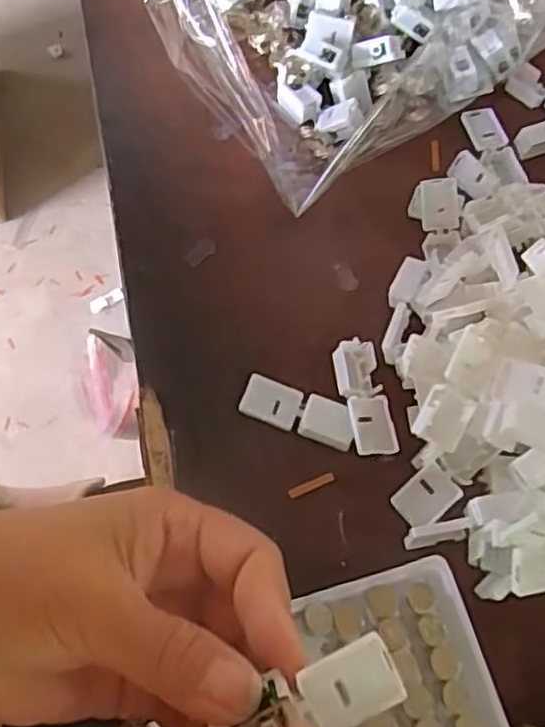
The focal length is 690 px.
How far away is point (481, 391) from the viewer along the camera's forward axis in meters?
0.314

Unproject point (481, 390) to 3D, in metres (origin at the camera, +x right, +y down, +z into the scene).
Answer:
(0.092, 0.010, 0.314)

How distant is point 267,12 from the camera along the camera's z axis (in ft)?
1.336

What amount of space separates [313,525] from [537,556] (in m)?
0.093

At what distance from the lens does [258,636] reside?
22.4 cm

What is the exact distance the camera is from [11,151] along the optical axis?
1.254 metres

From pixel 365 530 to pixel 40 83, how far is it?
1.200 meters

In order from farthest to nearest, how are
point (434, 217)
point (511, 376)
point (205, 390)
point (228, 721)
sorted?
point (434, 217), point (205, 390), point (511, 376), point (228, 721)

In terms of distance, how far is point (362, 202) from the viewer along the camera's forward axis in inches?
15.33

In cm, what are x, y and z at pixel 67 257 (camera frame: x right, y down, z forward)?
(-35.5, -18.5, 116.7)

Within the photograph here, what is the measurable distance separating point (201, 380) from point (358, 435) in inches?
3.14

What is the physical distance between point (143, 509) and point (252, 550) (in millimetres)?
40

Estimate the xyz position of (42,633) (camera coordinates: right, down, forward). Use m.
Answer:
(-0.069, 0.079, 0.217)

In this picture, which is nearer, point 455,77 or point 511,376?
point 511,376

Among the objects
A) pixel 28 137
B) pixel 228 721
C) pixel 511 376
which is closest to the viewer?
pixel 228 721

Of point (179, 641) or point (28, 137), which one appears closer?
point (179, 641)

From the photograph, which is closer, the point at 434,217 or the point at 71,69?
the point at 434,217

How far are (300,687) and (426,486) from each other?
13.6cm

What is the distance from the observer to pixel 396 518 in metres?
0.325

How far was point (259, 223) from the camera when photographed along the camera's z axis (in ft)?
1.249

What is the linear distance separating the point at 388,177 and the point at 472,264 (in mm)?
81

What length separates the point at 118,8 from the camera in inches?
16.43

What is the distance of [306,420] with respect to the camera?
0.333 meters
